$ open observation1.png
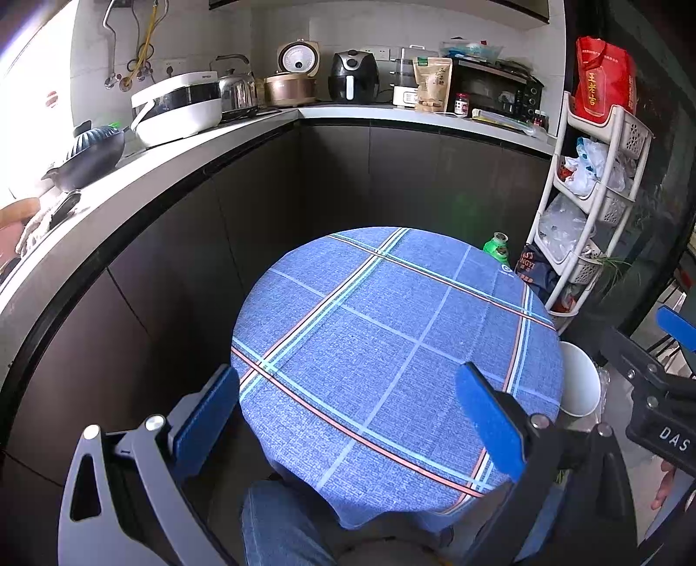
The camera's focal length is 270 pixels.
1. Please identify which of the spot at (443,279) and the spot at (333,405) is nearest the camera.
The spot at (333,405)
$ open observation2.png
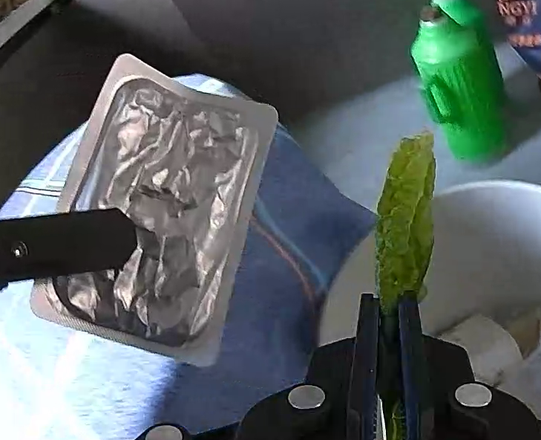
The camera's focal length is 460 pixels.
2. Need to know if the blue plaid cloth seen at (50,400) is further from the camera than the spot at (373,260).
No
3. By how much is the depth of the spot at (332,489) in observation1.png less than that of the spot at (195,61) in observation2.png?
0.978 metres
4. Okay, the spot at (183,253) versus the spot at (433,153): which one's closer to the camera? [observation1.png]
The spot at (183,253)
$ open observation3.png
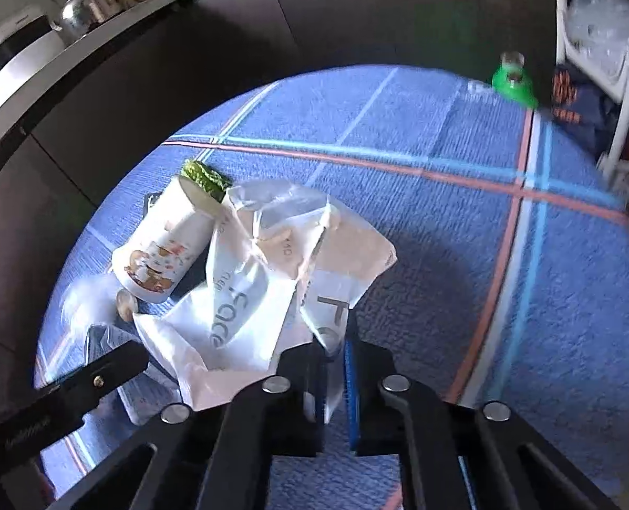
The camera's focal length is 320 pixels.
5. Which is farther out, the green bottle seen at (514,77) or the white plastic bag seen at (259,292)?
The green bottle
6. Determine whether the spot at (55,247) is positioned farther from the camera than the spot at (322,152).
Yes
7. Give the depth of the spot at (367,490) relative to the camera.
0.119 metres
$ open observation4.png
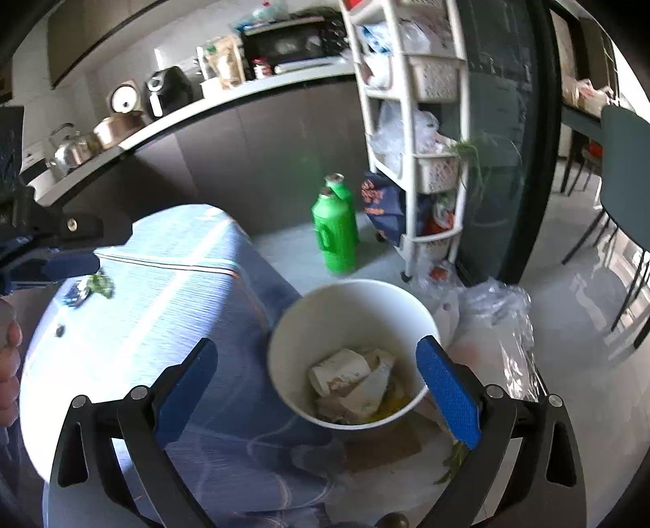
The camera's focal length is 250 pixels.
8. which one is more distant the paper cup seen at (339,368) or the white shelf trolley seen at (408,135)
The white shelf trolley
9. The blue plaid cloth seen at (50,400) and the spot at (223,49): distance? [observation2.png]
1.088 metres
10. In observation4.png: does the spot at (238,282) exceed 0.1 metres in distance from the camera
Yes
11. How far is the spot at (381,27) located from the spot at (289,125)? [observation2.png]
0.399 metres
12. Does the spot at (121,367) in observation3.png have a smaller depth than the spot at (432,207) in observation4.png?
Yes
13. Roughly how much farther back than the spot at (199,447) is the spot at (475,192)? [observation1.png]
1.063 metres
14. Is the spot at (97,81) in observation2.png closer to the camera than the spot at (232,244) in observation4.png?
No
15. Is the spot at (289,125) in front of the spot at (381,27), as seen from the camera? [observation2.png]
No
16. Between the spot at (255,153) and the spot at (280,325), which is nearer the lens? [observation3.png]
The spot at (280,325)
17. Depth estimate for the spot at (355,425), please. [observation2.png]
0.075 metres
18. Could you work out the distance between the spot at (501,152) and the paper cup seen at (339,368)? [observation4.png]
0.651 metres
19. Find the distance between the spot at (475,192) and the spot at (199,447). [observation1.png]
1.357 metres
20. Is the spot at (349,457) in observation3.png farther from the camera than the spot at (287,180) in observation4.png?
No
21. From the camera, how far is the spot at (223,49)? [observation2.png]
1.181 metres
